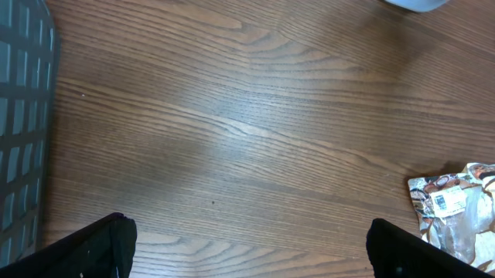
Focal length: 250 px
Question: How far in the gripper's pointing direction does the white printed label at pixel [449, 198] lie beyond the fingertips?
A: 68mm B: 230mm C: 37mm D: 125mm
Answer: B

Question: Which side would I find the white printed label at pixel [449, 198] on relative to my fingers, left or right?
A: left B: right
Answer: B

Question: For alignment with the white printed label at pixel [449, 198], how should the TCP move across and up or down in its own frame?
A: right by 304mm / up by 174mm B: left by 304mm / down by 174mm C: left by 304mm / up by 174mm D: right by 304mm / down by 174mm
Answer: D

